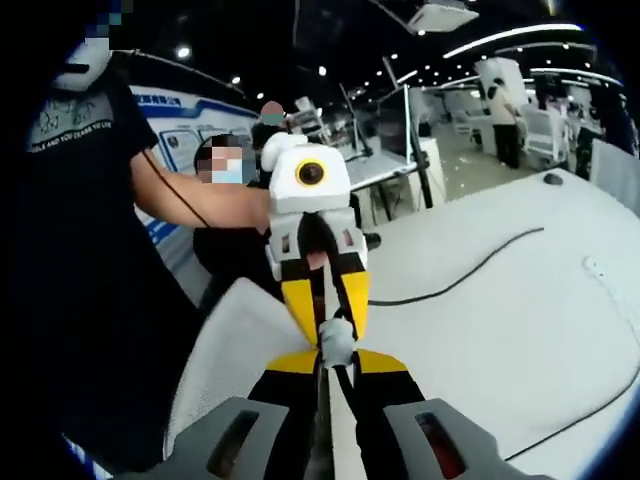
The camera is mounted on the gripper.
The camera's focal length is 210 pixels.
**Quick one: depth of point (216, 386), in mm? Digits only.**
208

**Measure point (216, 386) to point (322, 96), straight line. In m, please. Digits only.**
1.61

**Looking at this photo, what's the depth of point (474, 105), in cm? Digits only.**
288

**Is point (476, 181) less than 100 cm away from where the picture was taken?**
No.

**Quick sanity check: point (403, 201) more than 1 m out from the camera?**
Yes.

